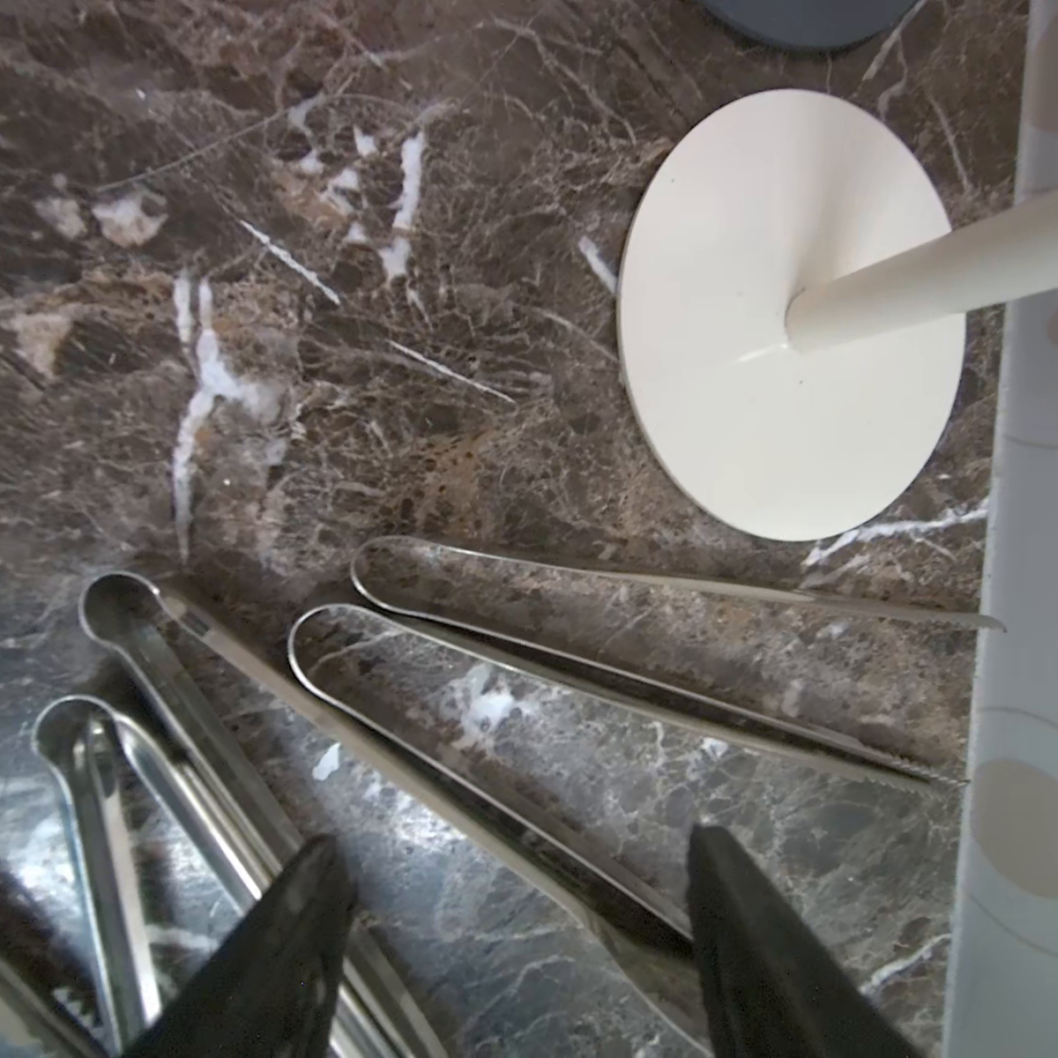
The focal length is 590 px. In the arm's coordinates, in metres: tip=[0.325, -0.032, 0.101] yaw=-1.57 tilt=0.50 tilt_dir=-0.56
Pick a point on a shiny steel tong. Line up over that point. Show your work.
Shiny steel tong: pixel (163, 729)
Spot straight below the gripper: (438, 689)
Error right in the image: about -0.075 m
Error up in the image: about -0.005 m
Image right, in the arm's axes = (cos(yaw), sin(yaw)) = (cos(-1.57), sin(-1.57)) = (0.001, -1.000)
Image up, in the arm's axes = (-sin(yaw), cos(yaw)) = (1.000, 0.001)
Move = error right * image right + error up * image up = -0.075 * (0.001, -1.000) + (-0.005) * (1.000, 0.001) = (-0.005, 0.075) m
New position = tip + move = (0.325, -0.032) + (-0.005, 0.075) = (0.320, 0.043) m
Length of the move = sqrt((-0.005)^2 + 0.075^2) = 0.075 m
Lined up before the move (within 0.02 m)? 0.075 >= 0.02, so no
